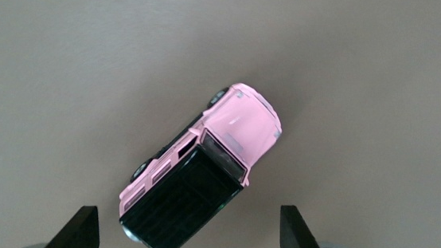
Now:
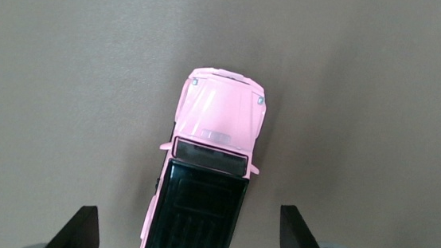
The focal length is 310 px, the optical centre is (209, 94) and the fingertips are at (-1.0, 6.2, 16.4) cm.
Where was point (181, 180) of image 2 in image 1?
[197, 162]
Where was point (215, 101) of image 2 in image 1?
[245, 118]
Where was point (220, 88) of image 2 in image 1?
[255, 110]
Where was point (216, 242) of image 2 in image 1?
[196, 220]
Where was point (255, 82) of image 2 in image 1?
[278, 117]
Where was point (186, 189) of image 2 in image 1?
[197, 171]
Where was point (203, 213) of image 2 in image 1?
[199, 194]
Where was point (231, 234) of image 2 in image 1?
[209, 218]
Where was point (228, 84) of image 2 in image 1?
[262, 109]
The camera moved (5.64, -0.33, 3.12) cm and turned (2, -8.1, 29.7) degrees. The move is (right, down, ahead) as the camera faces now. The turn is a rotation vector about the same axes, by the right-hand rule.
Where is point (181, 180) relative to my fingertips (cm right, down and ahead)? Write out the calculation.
Same point in image 1: (197, 162)
Lens distortion: small
Corrected for the turn = (197, 162) rotated by (-2, 8.1, -29.7) degrees = (278, 160)
Shift in x = 278 − 181 = 97 px
Pixels from centre = 278 − 209 = 69 px
Depth = (focal length × move right − pixels from centre × move ahead) ÷ shift = (310 × 5.64 − 69 × 3.12) ÷ 97 = (1748.4 − 215.28) ÷ 97 = 1533.12 ÷ 97 = 15.8 cm
Right of the camera = (x − centre x) × depth ÷ focal length = (181 − 209) × 15.8 ÷ 310 = -1.4 cm
Down from the camera = (y − centre y) × depth ÷ focal length = (180 − 94) × 15.8 ÷ 310 = 4.4 cm
Offset = (right, down, depth) − fingertips = (-1.4, 4.4, 15.8) − (-1.0, 6.2, 16.4) = (-0.4, -1.8, -0.6) cm
Between the fingers? no
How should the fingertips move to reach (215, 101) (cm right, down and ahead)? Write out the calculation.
Same point in image 1: (245, 118)
Lens distortion: small
Corrected for the turn = (245, 118) rotated by (-2, 8.1, -29.7) degrees = (299, 96)
Shift in x = 299 − 215 = 84 px
Pixels from centre = 299 − 209 = 90 px
Depth = (focal length × move right − pixels from centre × move ahead) ÷ shift = (310 × 5.64 − 90 × 3.12) ÷ 84 = (1748.4 − 280.8) ÷ 84 = 1467.6 ÷ 84 = 17.5 cm
Right of the camera = (x − centre x) × depth ÷ focal length = (215 − 209) × 17.5 ÷ 310 = 0.3 cm
Down from the camera = (y − centre y) × depth ÷ focal length = (101 − 94) × 17.5 ÷ 310 = 0.4 cm
Offset = (right, down, depth) − fingertips = (0.3, 0.4, 17.5) − (-1.0, 6.2, 16.4) = (1.3, -5.8, 1.1) cm
Between the fingers? no
